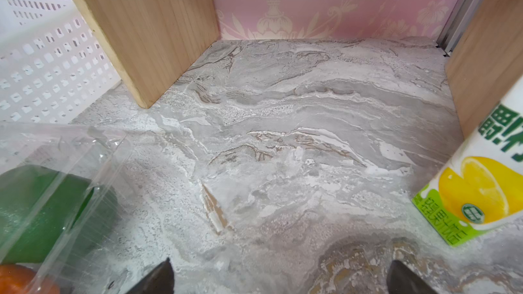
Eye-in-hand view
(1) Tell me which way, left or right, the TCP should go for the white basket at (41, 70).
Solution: left
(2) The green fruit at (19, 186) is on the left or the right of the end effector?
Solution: left
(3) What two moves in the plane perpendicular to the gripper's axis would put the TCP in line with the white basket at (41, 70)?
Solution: left 23.8 cm, then up 5.7 cm
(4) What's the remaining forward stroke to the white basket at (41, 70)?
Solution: approx. 16.3 cm
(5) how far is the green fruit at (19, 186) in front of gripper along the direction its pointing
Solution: approx. 5.6 cm
